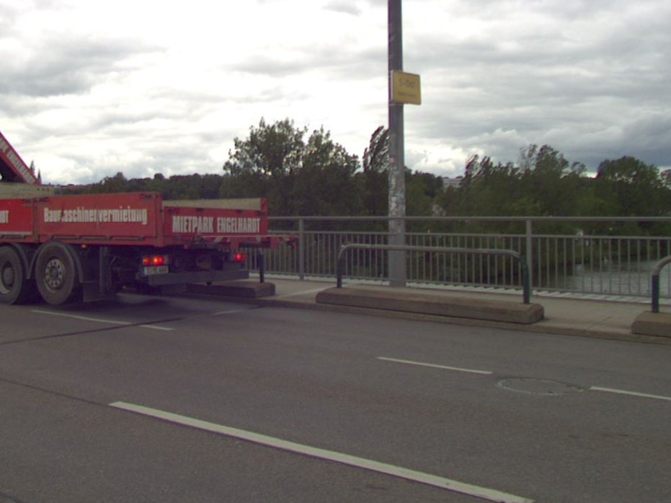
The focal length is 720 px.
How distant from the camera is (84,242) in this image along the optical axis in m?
10.4

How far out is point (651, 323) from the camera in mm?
9437

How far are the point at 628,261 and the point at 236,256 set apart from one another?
603 centimetres

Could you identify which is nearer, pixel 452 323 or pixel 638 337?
pixel 638 337

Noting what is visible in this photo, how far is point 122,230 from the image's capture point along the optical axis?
9916 millimetres

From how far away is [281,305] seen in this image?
1191 cm

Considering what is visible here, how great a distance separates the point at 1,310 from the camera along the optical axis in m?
10.2

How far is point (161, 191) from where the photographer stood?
9.52m

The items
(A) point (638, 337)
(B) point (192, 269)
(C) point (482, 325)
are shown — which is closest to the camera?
(A) point (638, 337)

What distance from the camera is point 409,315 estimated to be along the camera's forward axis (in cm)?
1074

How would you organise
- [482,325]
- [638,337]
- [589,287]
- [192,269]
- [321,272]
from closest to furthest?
[638,337] → [482,325] → [192,269] → [589,287] → [321,272]

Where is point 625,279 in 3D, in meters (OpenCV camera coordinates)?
(4.46, 0.40, 12.57)

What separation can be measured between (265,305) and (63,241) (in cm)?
348

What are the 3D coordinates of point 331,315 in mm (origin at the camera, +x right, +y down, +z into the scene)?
(-100, 906, 10819)

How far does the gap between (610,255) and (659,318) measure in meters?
3.15

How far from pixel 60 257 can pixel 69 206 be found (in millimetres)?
875

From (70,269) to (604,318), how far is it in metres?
7.45

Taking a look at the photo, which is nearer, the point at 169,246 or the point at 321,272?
the point at 169,246

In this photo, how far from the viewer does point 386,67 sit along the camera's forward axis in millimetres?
14698

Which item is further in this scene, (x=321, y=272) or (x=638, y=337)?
(x=321, y=272)

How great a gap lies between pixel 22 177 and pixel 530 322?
401 inches

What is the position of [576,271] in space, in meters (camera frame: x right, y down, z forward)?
(3.79, 0.28, 12.71)

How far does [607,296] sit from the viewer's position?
41.6 feet
